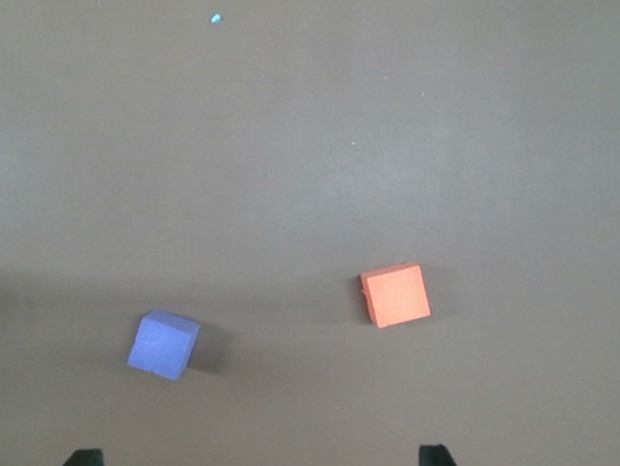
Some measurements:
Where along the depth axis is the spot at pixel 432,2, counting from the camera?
about 65.2cm
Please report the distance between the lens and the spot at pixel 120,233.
about 65.4cm
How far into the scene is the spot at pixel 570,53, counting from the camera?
about 65.6cm
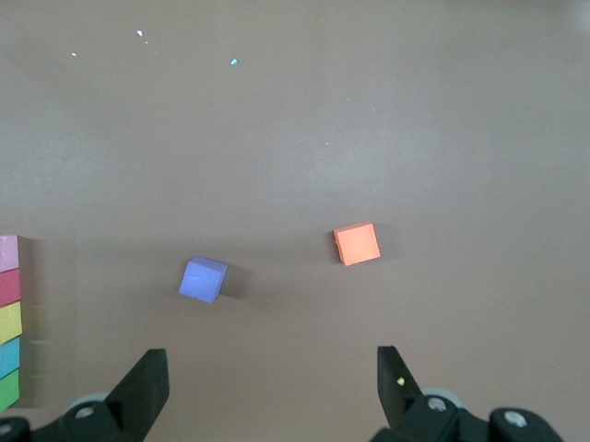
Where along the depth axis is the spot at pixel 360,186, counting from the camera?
about 65.5cm
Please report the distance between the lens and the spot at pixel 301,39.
about 63.4cm
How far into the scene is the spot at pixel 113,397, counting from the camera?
about 11.1cm
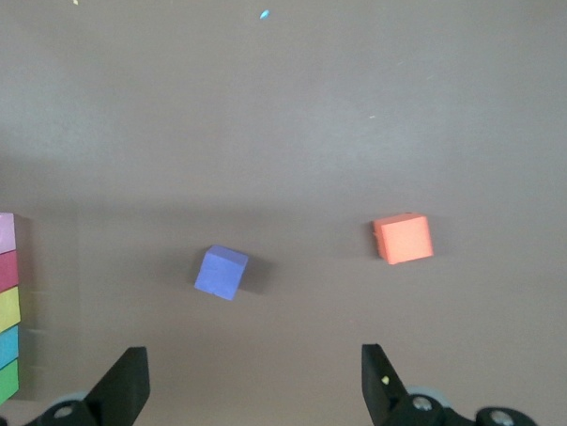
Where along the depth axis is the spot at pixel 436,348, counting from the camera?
about 59.9cm
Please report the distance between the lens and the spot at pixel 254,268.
about 59.4cm
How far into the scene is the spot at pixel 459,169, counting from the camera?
about 56.0cm
